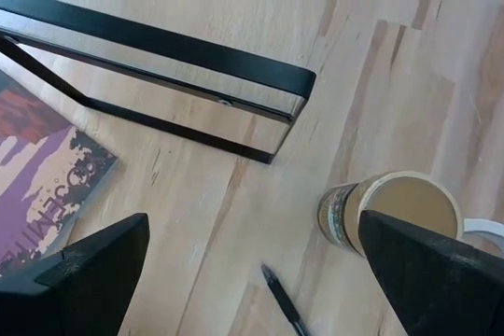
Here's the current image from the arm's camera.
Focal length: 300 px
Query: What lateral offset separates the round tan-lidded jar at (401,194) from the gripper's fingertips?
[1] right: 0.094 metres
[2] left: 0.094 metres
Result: [1] right: 0.094 metres
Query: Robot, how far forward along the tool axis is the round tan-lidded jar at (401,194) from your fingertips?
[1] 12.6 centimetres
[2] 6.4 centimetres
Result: [2] 6.4 centimetres
